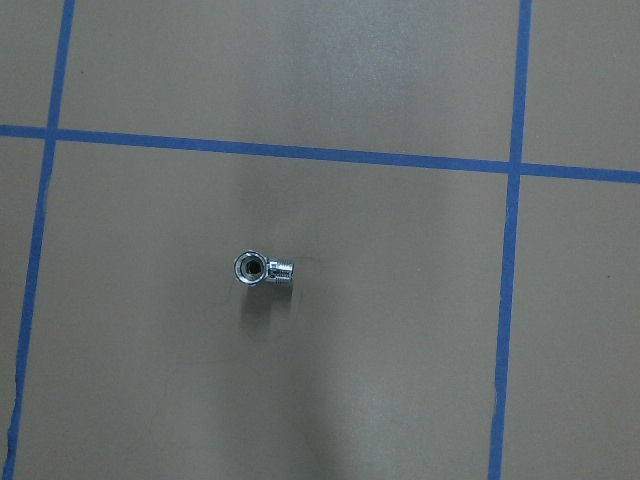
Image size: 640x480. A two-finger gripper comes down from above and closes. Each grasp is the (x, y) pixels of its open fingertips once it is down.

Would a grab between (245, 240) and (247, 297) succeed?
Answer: Yes

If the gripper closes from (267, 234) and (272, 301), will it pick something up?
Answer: Yes

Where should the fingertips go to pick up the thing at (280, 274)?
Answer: [[266, 238], [269, 296]]

